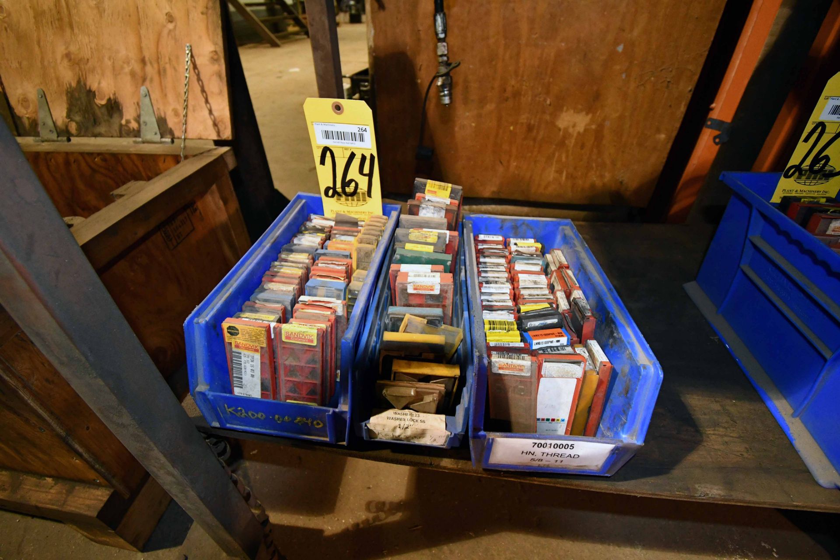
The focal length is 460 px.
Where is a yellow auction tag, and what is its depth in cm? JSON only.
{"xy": [344, 156], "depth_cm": 62.8}
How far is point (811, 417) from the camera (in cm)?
53.5
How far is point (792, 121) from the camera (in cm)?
77.7
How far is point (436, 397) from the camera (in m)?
0.480
